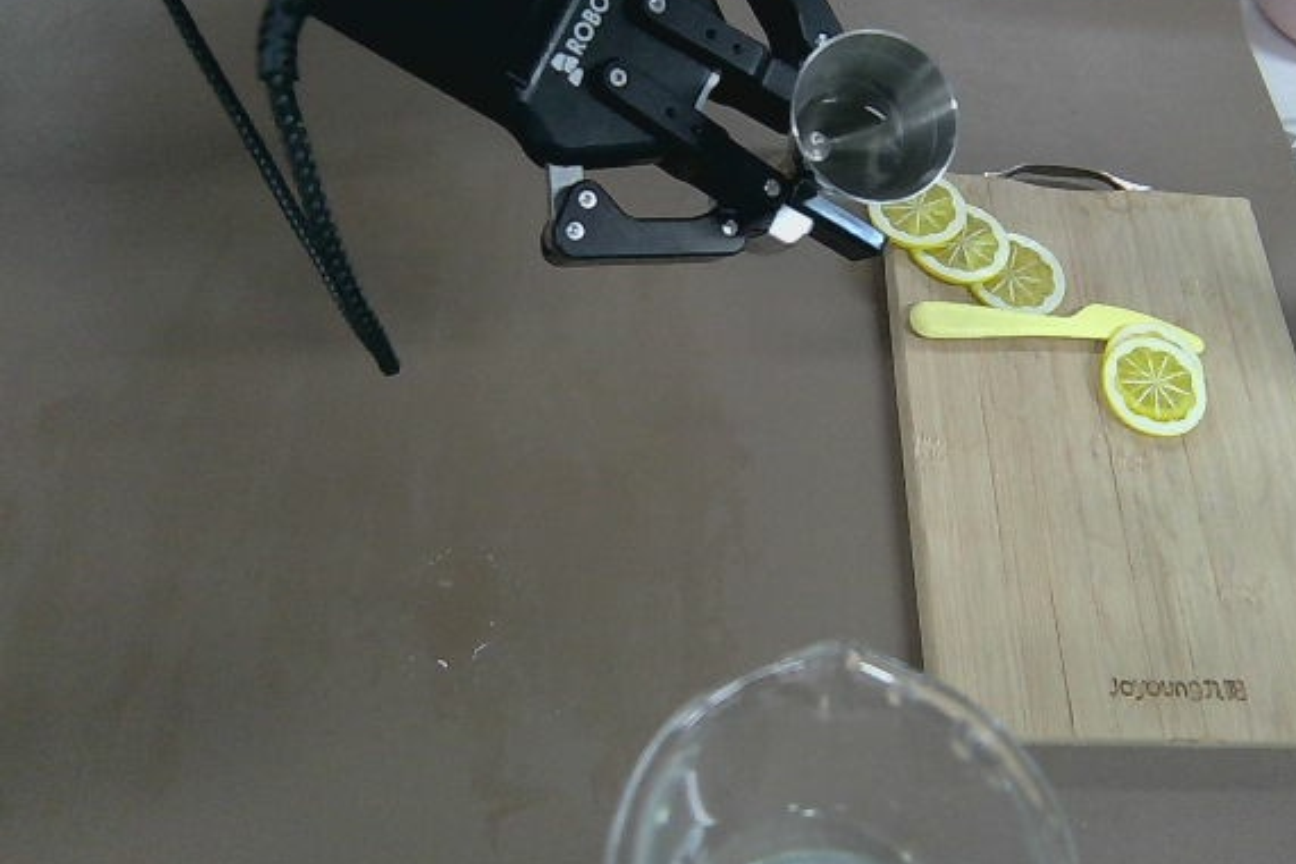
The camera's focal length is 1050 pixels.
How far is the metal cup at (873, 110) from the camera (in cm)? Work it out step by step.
Real span ~ 5.0 cm
Edges: (873, 30), (873, 200)
Span in pixels = 200 - 30 = 170 px
Depth = focal length * real span / span in pixels = 1050 * 5.0 / 170 = 30.9 cm
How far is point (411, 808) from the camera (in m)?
0.444
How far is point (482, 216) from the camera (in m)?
0.593
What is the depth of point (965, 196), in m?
0.628
